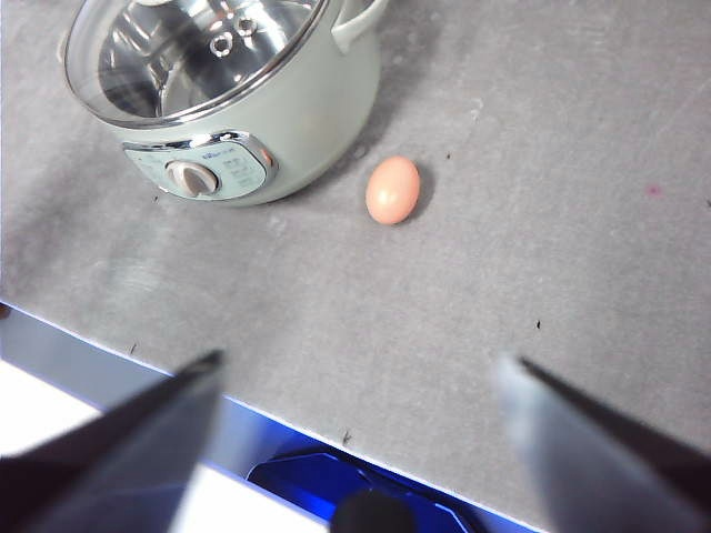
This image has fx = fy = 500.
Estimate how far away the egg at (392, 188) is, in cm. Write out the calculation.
Actual size: about 5.5 cm
Edge pixels: (392, 157), (392, 223)
Size in the image = 223 - 157 = 66 px
Depth = focal length * actual size / size in the image = 500 * 5.5 / 66 = 41.7 cm
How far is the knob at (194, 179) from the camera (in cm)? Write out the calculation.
Actual size: about 3.6 cm
Edge pixels: (170, 179), (217, 179)
Size in the image = 217 - 170 = 47 px
Depth = focal length * actual size / size in the image = 500 * 3.6 / 47 = 38.3 cm
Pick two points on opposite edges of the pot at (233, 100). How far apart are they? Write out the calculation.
Actual size: about 23.1 cm
Edge pixels: (82, 102), (372, 102)
Size in the image = 372 - 82 = 290 px
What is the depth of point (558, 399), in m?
0.10
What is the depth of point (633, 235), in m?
0.36
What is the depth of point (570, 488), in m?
0.10
